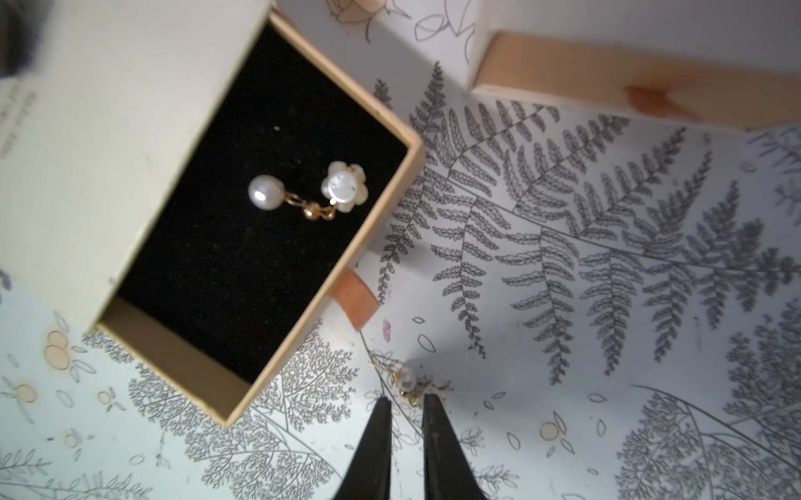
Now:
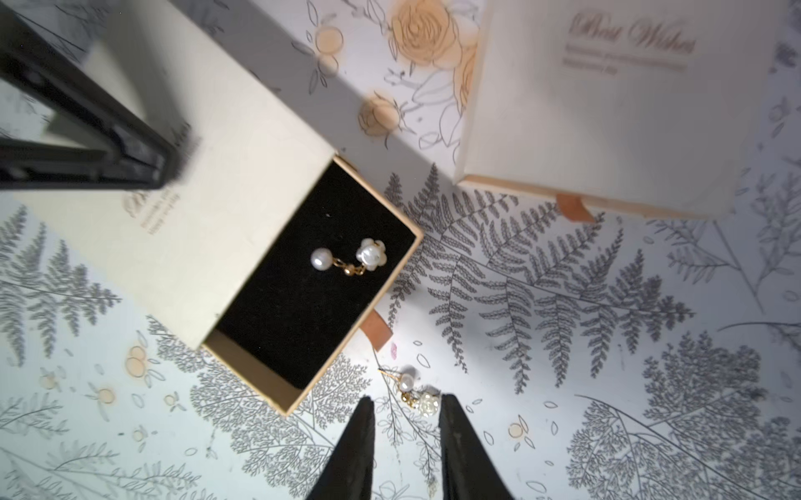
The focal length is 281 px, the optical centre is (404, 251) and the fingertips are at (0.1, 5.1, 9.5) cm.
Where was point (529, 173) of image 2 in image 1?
[584, 28]
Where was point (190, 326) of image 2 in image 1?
[76, 298]
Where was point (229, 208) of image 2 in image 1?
[114, 111]
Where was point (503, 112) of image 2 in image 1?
out of view
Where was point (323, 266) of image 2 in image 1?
[269, 203]
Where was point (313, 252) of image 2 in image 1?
[252, 181]
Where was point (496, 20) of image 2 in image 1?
out of view
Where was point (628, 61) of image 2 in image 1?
out of view
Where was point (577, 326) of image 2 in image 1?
[638, 293]
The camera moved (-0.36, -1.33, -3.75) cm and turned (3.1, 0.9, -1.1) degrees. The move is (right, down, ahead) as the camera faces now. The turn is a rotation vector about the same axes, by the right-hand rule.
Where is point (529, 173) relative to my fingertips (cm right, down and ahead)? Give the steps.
Match in image 1: (584, 28)
Lens distortion: small
Corrected for the turn = (584, 28) rotated by (-3.1, -0.9, 1.1) degrees = (575, 57)
Shift in y = 57 - 173 = -116 px
Pixels from centre = 57 - 251 = -194 px
Depth = (focal length * move down - pixels from centre * move ahead) / shift = (281 * (-1.33) - (-194) * (-3.75)) / (-116) = (-373.73 - 727.5) / (-116) = -1101.23 / (-116) = 9.5 cm
Right of the camera = (x - centre x) * depth / focal length = (529 - 404) * 9.5 / 281 = 4.2 cm
Down from the camera = (y - centre y) * depth / focal length = (173 - 251) * 9.5 / 281 = -2.6 cm
From the fingertips = (right, down, depth) - fingertips = (4.2, -2.6, 9.5) - (0.1, 5.1, 9.5) = (4.1, -7.7, 0.0) cm
Is that point where the fingertips would close? no
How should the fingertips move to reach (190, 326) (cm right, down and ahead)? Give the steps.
Match in image 1: (76, 298)
Lens distortion: small
Corrected for the turn = (76, 298) rotated by (-3.1, -0.9, 1.1) degrees = (61, 308)
Shift in x = 61 - 190 = -129 px
Pixels from centre = 61 - 404 = -343 px
Depth = (focal length * move right - pixels from centre * move ahead) / shift = (281 * (-0.36) - (-343) * (-3.75)) / (-129) = (-101.16 - 1286.25) / (-129) = -1387.41 / (-129) = 10.8 cm
Right of the camera: about -8.2 cm
Down from the camera: about 2.7 cm
From the fingertips = (right, down, depth) - fingertips = (-8.2, 2.7, 10.8) - (0.1, 5.1, 9.5) = (-8.3, -2.4, 1.3) cm
Is that point where the fingertips would close? no
